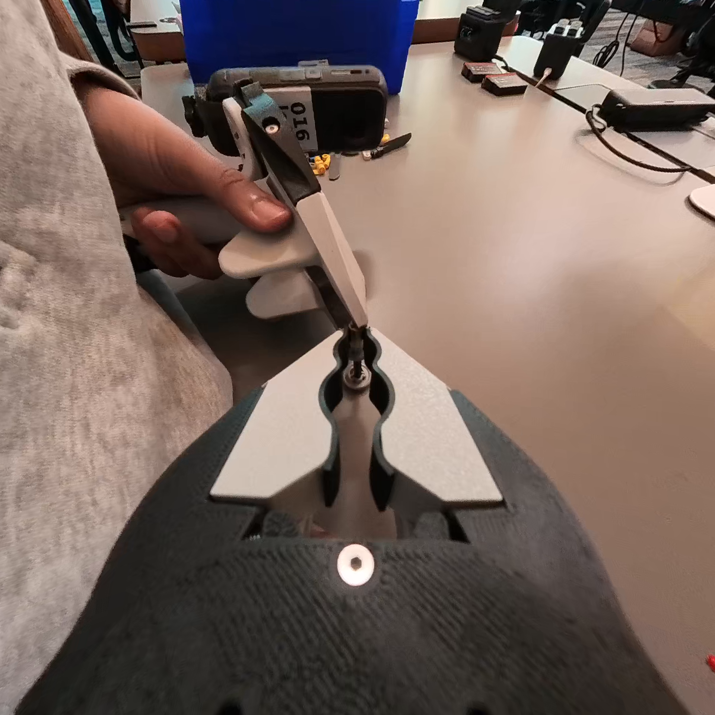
**Distance from camera: which is greater, the spot at pixel 95,549 or the spot at pixel 485,71?**
the spot at pixel 485,71

**Distance from camera: which is greater, the spot at pixel 276,235 or the spot at pixel 22,434?**
the spot at pixel 276,235

**Distance from camera: which is greater, the spot at pixel 60,631 or the spot at pixel 52,248?**
the spot at pixel 52,248

**How far does the spot at pixel 94,507 lie from the point of view of this shot? [inches] A rough figure will do.**
3 in

**Report the point-to-point distance between the spot at pixel 60,631 and the spot at pixel 52,248. [inches] A rough figure will do.**
4 in

**The spot at pixel 22,434 is how far from the spot at pixel 276,235? [inches] A rough figure will do.**
5 in

